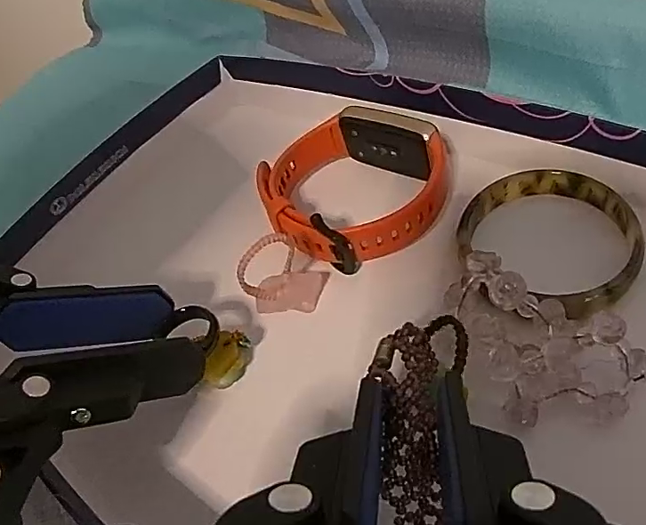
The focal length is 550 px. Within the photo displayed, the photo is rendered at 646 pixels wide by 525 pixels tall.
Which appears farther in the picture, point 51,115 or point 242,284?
point 51,115

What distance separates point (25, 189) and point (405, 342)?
26.8 cm

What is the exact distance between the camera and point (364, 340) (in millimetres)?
163

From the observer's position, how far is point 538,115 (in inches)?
6.89

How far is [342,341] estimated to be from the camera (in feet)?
0.544

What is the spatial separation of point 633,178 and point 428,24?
15.1 cm

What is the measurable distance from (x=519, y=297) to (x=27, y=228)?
199 millimetres

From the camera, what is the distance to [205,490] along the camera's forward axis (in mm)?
145

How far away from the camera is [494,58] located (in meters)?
0.252

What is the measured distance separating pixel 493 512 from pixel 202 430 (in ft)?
0.344

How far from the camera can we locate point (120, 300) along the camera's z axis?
0.157 m

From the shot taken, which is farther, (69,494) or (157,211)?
(157,211)

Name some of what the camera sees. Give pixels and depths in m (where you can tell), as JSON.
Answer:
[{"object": "shallow white tray", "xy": [117, 267], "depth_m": 0.217}, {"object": "mottled brown-and-yellow bangle", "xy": [549, 245]}, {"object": "clear crystal bead bracelet", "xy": [553, 356]}, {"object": "orange smartwatch", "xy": [366, 197], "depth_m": 0.206}, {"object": "ring", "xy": [216, 343]}, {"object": "dark red beaded bracelet", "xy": [416, 445]}]

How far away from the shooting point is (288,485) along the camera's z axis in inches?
3.28

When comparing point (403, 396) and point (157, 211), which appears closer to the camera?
point (403, 396)

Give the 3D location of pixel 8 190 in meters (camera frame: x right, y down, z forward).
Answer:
(-0.202, -0.044, 0.304)

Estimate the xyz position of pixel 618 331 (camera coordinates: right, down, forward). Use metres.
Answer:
(0.080, 0.019, 0.131)

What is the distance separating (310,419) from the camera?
152 millimetres
